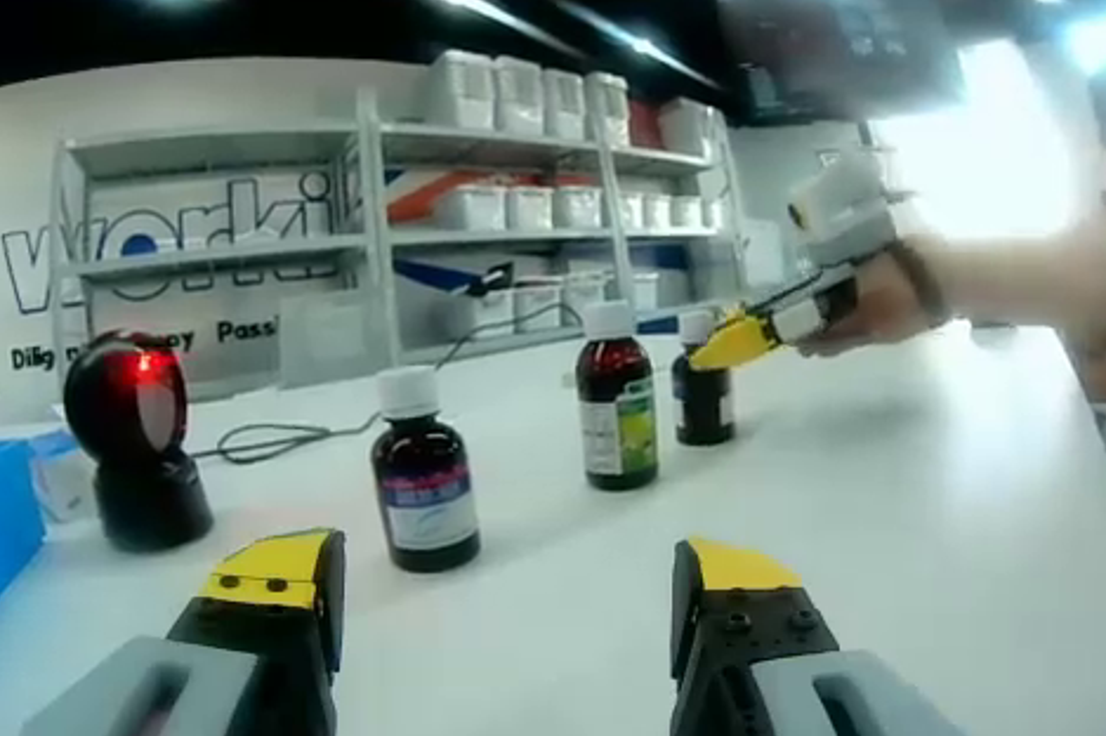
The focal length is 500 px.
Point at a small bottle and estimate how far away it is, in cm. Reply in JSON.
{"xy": [420, 465], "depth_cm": 21.8}
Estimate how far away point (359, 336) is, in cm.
202.3
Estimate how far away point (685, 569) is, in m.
0.092
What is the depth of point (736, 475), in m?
0.281
